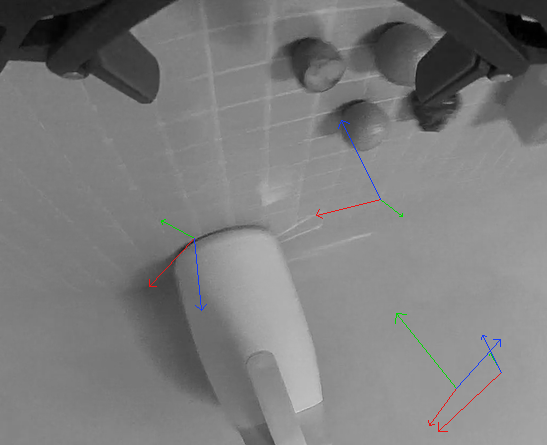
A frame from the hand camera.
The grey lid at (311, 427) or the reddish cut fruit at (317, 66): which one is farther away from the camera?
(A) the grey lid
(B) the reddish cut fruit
A
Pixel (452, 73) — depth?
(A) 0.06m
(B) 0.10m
B
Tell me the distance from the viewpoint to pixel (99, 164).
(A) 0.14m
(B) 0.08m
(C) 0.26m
C
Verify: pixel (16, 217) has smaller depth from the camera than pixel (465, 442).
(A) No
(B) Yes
B
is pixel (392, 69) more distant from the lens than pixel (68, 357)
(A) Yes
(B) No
B
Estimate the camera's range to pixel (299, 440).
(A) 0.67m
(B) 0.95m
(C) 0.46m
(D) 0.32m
D
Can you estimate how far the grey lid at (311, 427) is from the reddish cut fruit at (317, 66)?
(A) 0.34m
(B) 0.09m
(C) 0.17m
A
